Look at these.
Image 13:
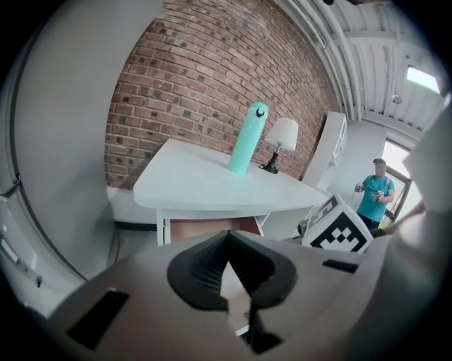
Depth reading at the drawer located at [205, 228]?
34.6 cm

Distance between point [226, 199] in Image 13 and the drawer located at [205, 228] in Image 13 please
24.0 cm

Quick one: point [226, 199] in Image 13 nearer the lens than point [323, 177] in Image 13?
Yes

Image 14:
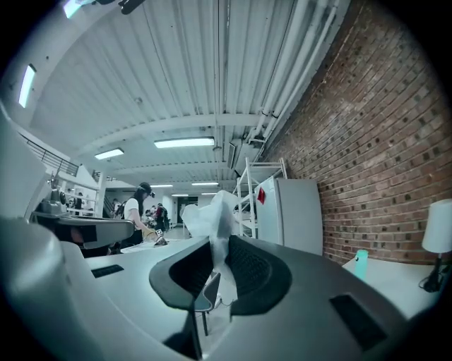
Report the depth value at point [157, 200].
394.2 cm

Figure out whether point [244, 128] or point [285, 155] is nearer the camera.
Point [285, 155]

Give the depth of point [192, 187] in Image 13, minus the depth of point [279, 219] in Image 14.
-64.5 cm

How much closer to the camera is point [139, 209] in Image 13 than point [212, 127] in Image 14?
140.7 cm

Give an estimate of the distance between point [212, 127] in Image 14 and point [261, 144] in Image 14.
108.3 cm

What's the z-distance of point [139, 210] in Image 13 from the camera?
62.8 cm

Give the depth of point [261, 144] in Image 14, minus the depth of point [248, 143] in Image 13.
179.5 cm

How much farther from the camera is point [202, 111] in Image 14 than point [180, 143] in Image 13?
113.7 cm

